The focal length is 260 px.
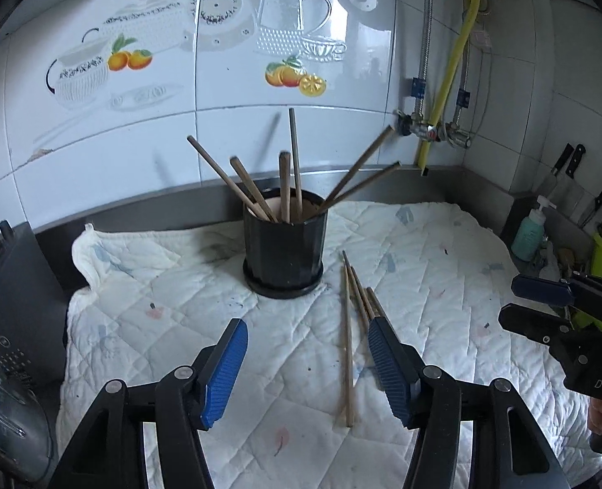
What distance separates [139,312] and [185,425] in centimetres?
29.6

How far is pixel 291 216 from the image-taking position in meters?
0.364

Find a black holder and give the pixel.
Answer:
(284, 249)

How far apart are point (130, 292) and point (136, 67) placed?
31.4 centimetres

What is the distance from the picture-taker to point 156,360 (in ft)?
0.755

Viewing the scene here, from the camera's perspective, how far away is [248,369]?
239mm

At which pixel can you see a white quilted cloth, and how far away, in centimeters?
[182,299], 31.0 centimeters

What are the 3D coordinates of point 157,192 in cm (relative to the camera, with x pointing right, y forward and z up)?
(-20.7, 32.4, 7.6)

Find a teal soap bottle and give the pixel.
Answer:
(529, 234)

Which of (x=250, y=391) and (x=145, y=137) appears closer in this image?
(x=250, y=391)

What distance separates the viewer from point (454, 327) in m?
0.289

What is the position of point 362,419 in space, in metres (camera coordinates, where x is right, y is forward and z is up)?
(0.058, 0.196, -0.165)

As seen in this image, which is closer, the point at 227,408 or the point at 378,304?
the point at 227,408

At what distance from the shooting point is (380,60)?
0.353 metres

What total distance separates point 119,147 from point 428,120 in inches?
22.87

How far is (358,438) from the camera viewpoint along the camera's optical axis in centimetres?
18.0

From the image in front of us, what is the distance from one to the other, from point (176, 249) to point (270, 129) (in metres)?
0.230

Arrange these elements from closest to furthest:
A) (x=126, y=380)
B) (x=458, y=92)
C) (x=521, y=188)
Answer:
(x=126, y=380) < (x=458, y=92) < (x=521, y=188)

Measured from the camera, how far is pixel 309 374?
0.785 ft

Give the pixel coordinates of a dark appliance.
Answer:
(4, 299)

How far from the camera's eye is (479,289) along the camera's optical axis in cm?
35.0
